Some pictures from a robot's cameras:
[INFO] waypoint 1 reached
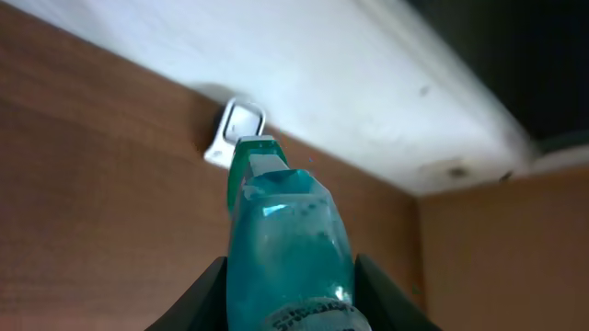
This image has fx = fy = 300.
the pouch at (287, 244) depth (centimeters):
8
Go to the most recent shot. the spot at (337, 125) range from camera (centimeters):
73
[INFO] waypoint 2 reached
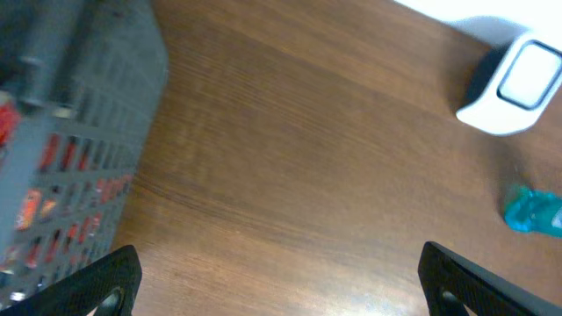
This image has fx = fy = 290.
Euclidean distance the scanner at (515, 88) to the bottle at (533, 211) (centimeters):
20
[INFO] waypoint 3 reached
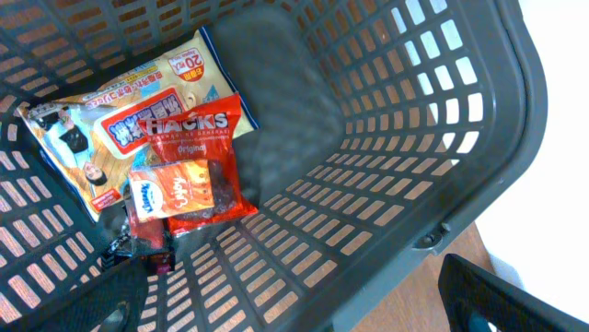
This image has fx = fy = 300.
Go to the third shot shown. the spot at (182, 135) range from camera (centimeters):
33
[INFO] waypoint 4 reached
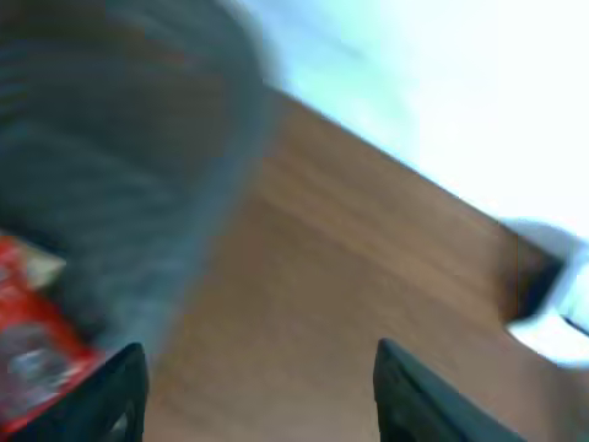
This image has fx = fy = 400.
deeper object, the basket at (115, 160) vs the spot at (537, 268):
spot at (537, 268)
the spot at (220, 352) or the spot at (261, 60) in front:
spot at (261, 60)
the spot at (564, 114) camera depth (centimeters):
42
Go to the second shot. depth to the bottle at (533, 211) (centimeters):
44
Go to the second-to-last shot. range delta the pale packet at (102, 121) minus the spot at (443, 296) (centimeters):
21
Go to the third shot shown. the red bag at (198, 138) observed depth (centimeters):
33
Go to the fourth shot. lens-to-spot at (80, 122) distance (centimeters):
42
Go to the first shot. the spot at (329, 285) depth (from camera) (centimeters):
8
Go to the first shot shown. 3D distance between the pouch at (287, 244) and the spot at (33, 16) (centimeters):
64
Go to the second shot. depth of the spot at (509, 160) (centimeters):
48
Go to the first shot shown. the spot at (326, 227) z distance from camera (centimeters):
8
